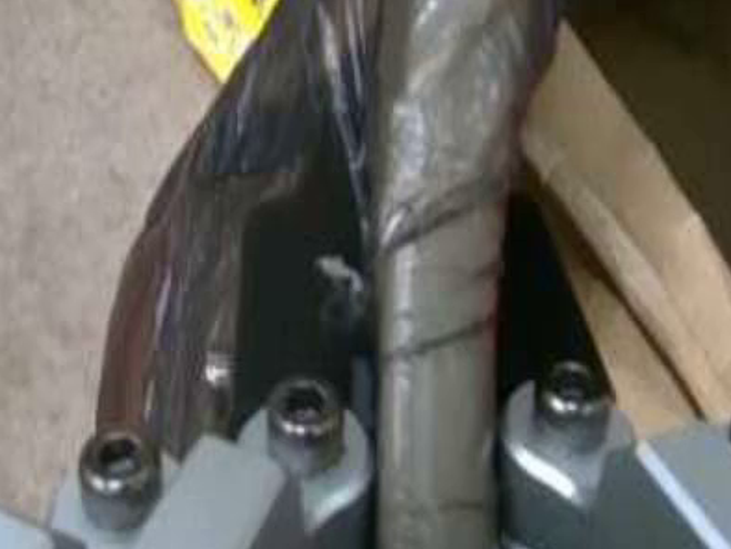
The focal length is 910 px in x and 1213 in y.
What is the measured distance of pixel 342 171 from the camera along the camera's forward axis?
0.128 meters

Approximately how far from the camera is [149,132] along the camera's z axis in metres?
0.485

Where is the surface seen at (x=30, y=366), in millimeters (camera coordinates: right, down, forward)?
(-158, 33, 418)

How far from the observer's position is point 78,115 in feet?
1.588

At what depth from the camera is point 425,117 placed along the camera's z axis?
0.297ft

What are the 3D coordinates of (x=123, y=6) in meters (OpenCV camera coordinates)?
(-0.143, -0.120, 0.522)

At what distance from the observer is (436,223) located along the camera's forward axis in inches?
3.71

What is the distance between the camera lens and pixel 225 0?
49.9 centimetres

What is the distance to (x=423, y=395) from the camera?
0.093m

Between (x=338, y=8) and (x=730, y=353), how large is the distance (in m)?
0.098

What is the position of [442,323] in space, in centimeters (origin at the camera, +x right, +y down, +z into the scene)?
(0.8, 0.4, 9.5)

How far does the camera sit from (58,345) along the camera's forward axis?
1.390 feet

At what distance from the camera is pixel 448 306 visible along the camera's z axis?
3.76 inches
